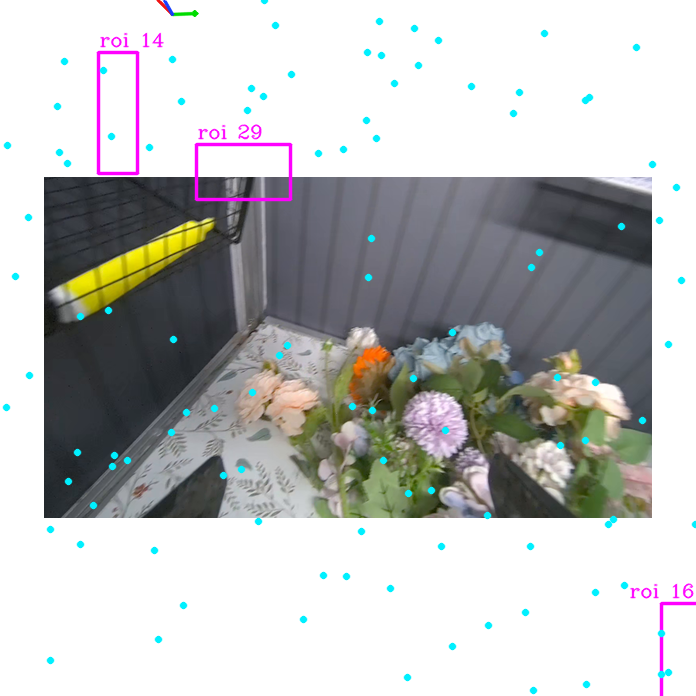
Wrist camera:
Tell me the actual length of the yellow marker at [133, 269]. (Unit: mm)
Looks like 101 mm.

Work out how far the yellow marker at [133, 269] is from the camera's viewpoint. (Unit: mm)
I'd say 141 mm.

